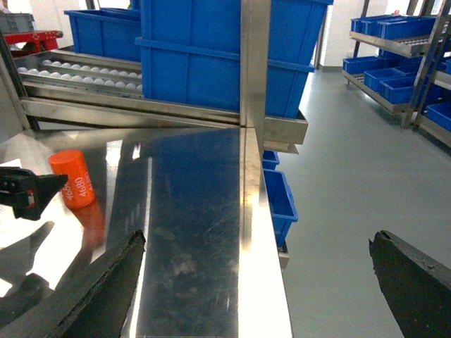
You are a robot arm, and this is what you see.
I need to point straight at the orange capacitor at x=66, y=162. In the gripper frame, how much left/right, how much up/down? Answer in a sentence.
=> To line the gripper up with the orange capacitor at x=66, y=162 in its own frame, it should move 0.254 meters to the left and 0.118 meters down.
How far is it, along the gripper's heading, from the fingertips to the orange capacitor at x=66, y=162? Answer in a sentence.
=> The along-axis distance from the fingertips to the orange capacitor at x=66, y=162 works out to 0.284 meters.
